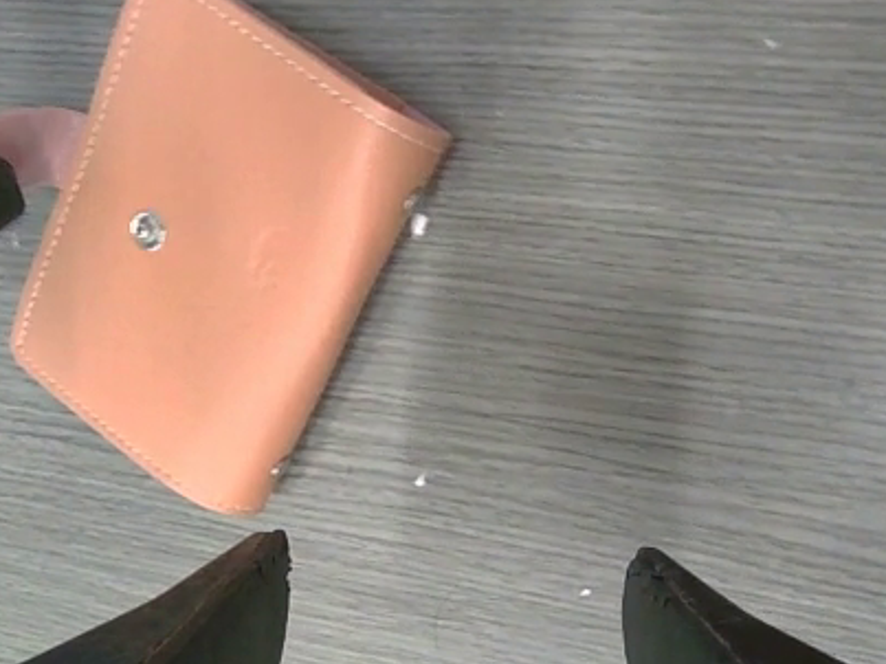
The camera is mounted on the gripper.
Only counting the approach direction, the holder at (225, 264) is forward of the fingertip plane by seven centimetres.
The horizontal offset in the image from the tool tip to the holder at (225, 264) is five centimetres left.
